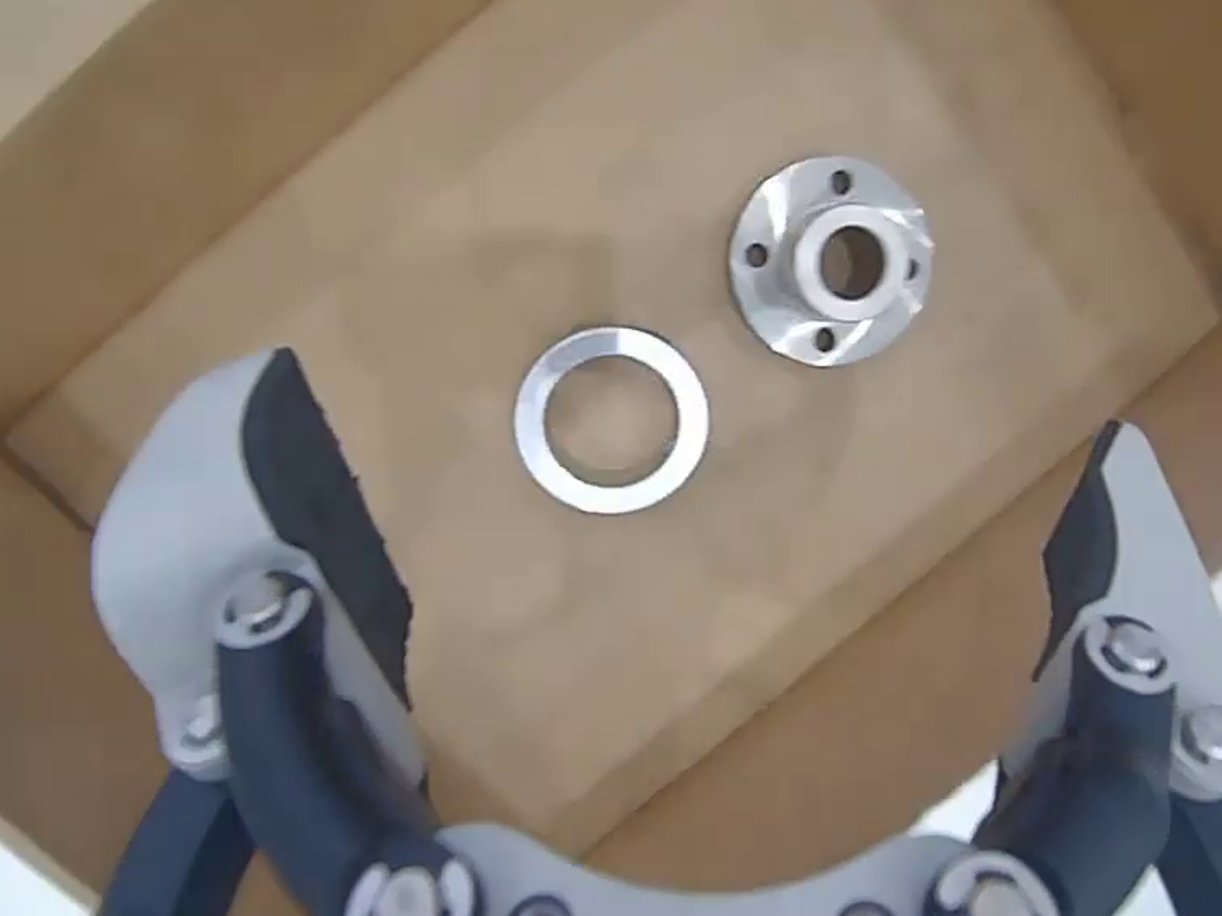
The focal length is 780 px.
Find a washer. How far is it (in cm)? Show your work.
Position in the image: (593, 344)
Edge pixels: (514, 419), (708, 419)
Apparent span = 708 - 514 = 194 px
Physical span: about 5.0 cm
Depth = focal length * physical span / apparent span = 780 * 5.0 / 194 = 20.1 cm
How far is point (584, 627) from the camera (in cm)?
22.3
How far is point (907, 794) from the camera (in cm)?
18.6
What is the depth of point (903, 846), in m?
0.064
